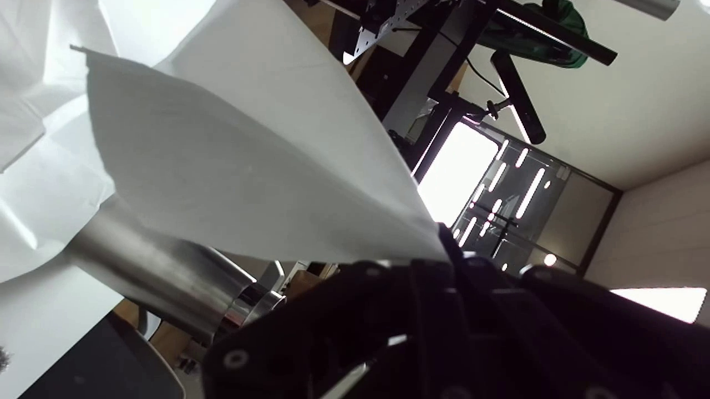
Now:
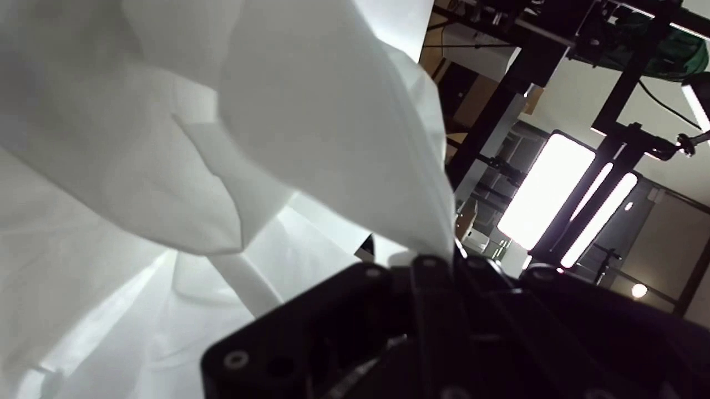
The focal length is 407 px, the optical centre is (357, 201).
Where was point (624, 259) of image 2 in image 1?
[537, 232]
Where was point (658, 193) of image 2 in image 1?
[565, 171]
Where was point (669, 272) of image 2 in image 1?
[573, 241]
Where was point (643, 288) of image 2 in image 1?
[553, 257]
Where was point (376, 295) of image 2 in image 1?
on the gripper
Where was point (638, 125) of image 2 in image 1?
[456, 93]
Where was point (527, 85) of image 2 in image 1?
[342, 54]
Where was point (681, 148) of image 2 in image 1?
[489, 113]
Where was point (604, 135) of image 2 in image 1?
[436, 103]
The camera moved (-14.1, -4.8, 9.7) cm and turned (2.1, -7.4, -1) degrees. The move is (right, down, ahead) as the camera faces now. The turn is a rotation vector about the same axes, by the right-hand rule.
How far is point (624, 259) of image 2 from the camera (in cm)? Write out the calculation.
Same point in image 1: (537, 232)
Lens distortion: small
Corrected for the turn = (537, 232) rotated by (-2.1, 7.4, 1) degrees = (604, 254)
Shift in x = 604 - 624 = -20 px
Pixels from centre = 604 - 357 = 247 px
Depth = (focal length × move right - pixels from centre × move ahead) / shift = (407 × (-14.1) - 247 × 9.7) / (-20) = (-5738.7 - 2395.9) / (-20) = -8134.6 / (-20) = 406.7 cm
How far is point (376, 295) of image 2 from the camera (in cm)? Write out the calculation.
Same point in image 1: it moves with the camera, so can't triangulate
Estimated depth ≈ 11.7 cm
